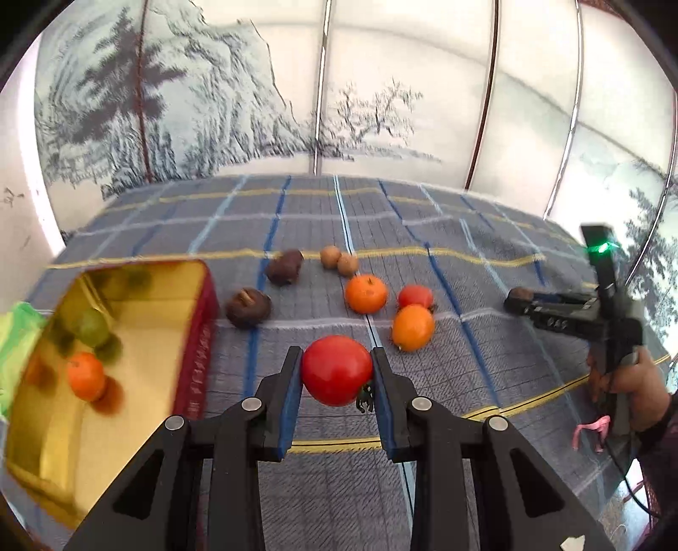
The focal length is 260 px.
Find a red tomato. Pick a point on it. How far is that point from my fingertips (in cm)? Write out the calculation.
Where the fingertips would meet: at (337, 356), depth ≈ 13.1 cm
Red tomato: at (336, 369), depth ≈ 9.9 cm
Ahead = object depth − fingertip depth = 9.9 − 13.1 = -3.2 cm
Right of the fingertips ≈ 0.0 cm
Down from the fingertips ≈ -0.3 cm
Distance = √(ahead² + right² + down²) = √((-3.2)² + 0.0² + (-0.3)²) = 3.2 cm
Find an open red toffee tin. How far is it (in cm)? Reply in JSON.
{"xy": [198, 352], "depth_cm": 16.4}
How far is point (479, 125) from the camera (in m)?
0.604
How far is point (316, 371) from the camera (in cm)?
10.0
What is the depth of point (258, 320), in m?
0.215
